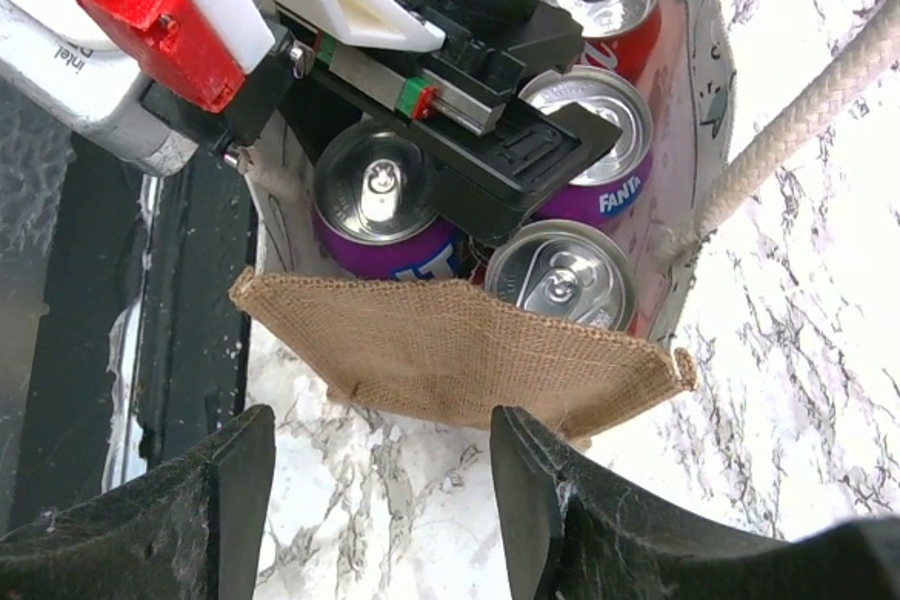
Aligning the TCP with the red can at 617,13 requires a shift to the right.
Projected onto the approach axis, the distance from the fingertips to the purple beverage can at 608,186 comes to 10.7 centimeters.
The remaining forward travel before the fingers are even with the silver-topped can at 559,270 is 7.6 centimeters.
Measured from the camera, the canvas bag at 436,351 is 21.1 centimeters away.
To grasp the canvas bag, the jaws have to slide right.
